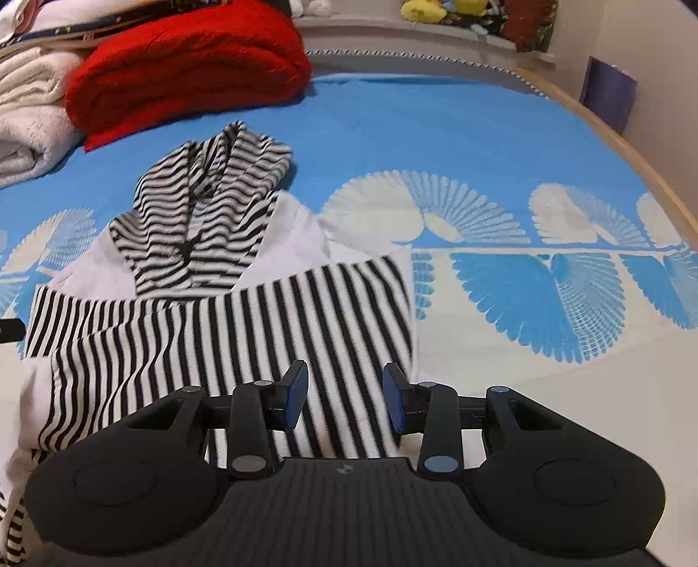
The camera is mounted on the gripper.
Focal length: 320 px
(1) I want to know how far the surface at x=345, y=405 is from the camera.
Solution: The surface at x=345, y=405 sits about 235 mm away.
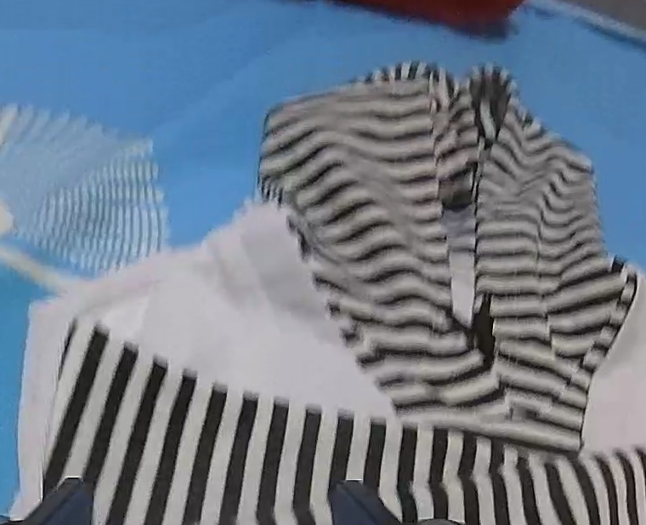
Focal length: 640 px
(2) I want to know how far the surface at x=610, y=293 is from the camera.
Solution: The surface at x=610, y=293 sits about 373 mm away.
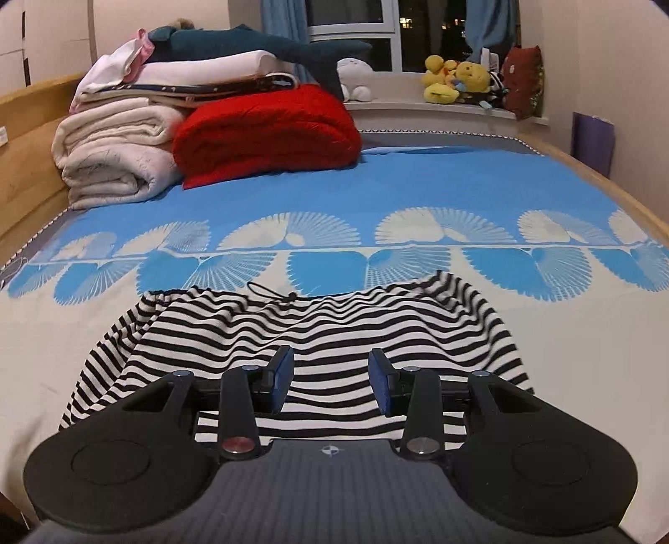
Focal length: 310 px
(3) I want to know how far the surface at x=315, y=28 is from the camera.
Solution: The surface at x=315, y=28 sits about 1544 mm away.
